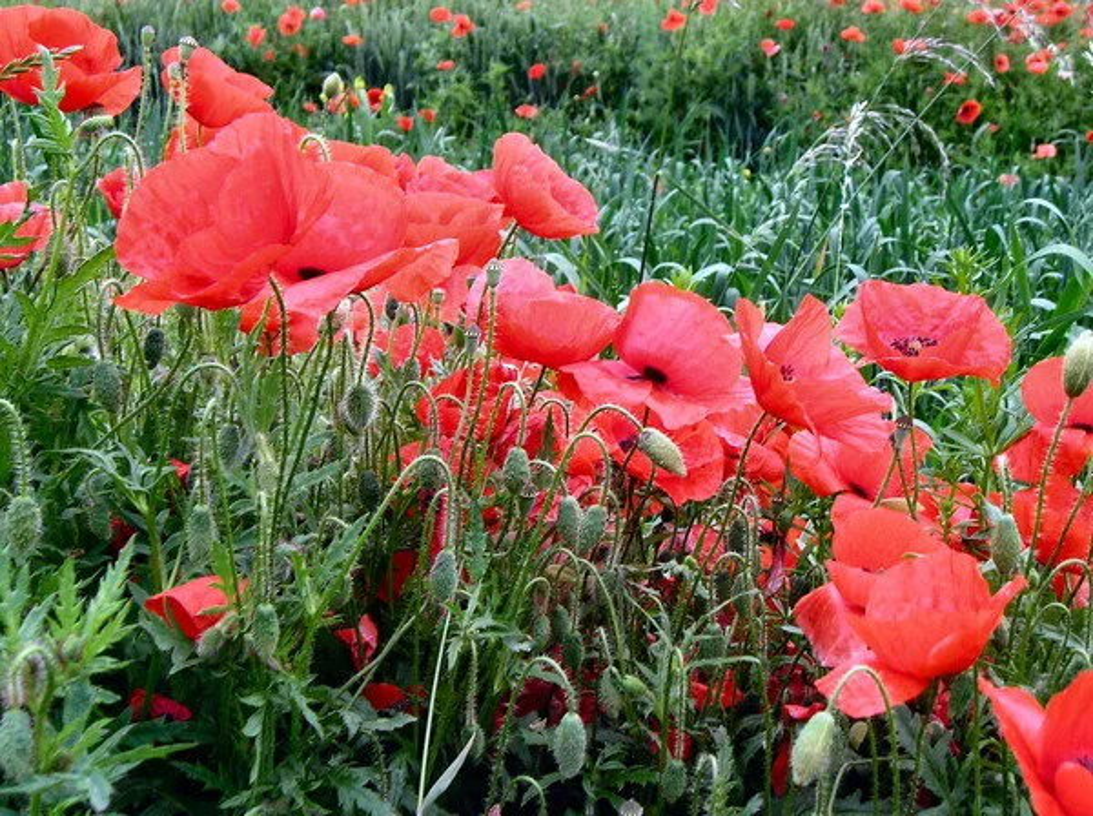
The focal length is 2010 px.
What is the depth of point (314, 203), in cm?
62.2
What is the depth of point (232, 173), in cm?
62.5
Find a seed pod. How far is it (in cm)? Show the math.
Position in the image: (815, 749)
Edges: (800, 784), (829, 713)
Size in pixels = √((829 - 800)² + (784 - 713)²) = 77 px
Actual size ≈ 2.2 cm
Distance from the camera = focal length · actual size / size in pixels = 2010 · 2.2 / 77 = 57.4 cm
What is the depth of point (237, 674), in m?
0.676
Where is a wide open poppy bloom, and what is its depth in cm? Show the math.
Position in the image: (919, 629)
Edges: (838, 700), (1019, 576)
Size in pixels = √((1019 - 838)² + (700 - 576)²) = 219 px
Actual size ≈ 6.5 cm
Distance from the camera = focal length · actual size / size in pixels = 2010 · 6.5 / 219 = 59.7 cm
